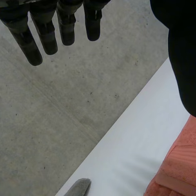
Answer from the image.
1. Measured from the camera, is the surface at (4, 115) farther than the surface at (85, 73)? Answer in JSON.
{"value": false}
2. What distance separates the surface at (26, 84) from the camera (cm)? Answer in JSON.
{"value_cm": 63.3}
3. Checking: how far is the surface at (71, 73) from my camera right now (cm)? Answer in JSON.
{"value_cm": 69.7}
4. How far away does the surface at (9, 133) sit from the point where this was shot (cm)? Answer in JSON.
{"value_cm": 58.7}
